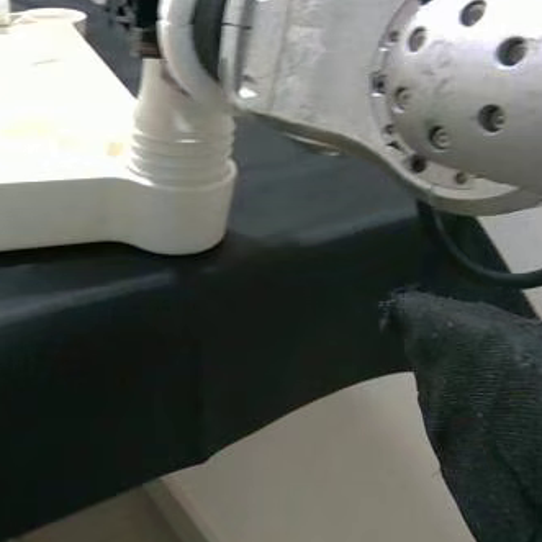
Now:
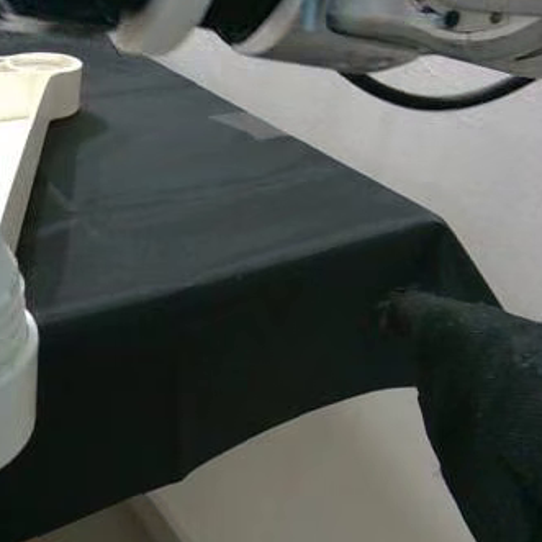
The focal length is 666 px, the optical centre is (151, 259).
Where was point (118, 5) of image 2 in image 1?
moved
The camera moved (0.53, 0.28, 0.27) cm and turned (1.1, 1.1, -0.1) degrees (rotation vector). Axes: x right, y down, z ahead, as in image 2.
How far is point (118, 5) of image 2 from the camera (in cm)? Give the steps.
Same point in image 1: it moved, so can't triangulate
Depth by eye: about 14.4 cm
